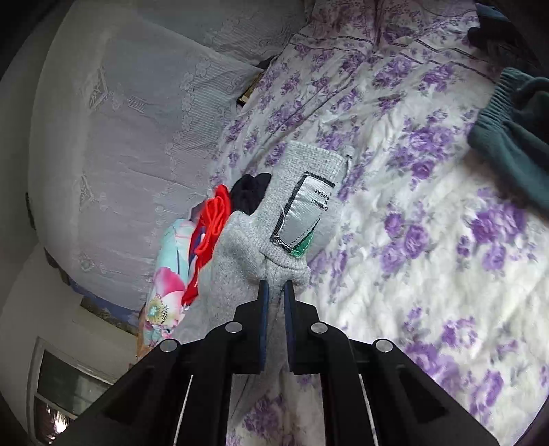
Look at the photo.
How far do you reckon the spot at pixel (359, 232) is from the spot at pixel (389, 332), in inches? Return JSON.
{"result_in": 3.3}
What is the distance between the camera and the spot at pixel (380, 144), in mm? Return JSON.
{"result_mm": 177}
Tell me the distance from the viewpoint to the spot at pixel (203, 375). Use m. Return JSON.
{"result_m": 0.050}
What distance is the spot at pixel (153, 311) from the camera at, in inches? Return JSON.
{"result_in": 19.8}
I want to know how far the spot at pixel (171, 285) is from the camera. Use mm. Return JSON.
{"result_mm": 568}
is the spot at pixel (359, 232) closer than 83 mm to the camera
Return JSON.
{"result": false}
